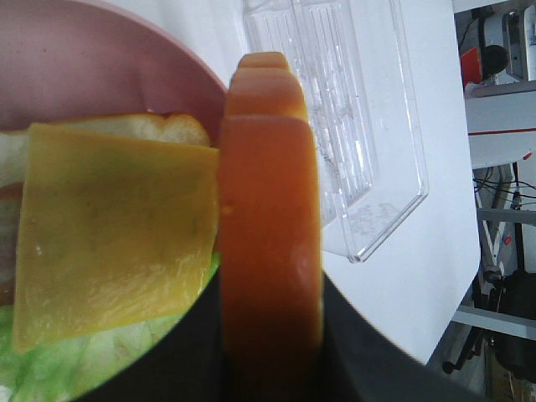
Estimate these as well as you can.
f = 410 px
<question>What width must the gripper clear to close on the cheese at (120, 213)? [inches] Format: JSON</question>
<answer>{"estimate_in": 3.2}</answer>
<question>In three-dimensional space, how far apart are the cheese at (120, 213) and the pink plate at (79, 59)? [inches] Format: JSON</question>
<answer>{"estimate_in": 2.8}</answer>
